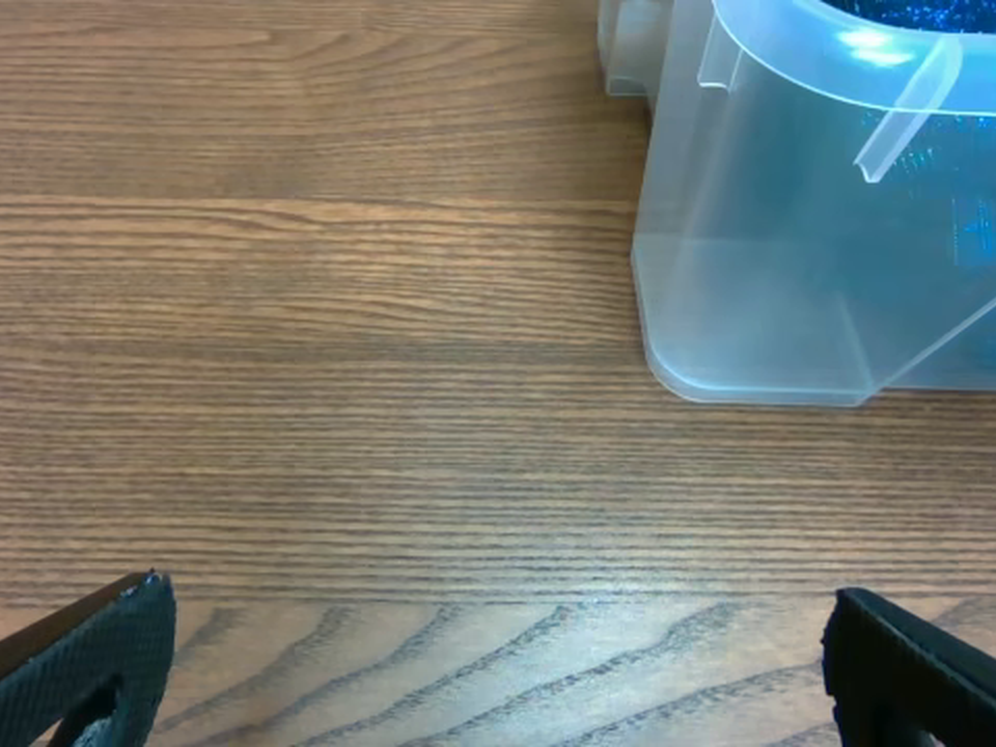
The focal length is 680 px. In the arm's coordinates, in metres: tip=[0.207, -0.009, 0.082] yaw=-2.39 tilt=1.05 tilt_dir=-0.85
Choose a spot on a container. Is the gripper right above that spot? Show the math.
Container: at (897, 239)
Spot straight below the gripper: (469, 710)
Offset right in the picture ~ 0.095 m
Offset up in the picture ~ 0.090 m
Picture right, in the arm's axes = (cos(yaw), sin(yaw)) = (cos(-2.39), sin(-2.39)) = (-0.731, -0.683)
Picture up, in the arm's axes = (-sin(yaw), cos(yaw)) = (0.683, -0.731)
Move = offset right * picture right + offset up * picture up = 0.095 * (-0.731, -0.683) + 0.090 * (0.683, -0.731) = (-0.008, -0.131) m
Target = tip + move = (0.207, -0.009) + (-0.008, -0.131) = (0.199, -0.140) m
Length of the move = sqrt((-0.008)**2 + (-0.131)**2) = 0.131 m
Lined up (within 0.02 m)? 0.131 >= 0.02, so no
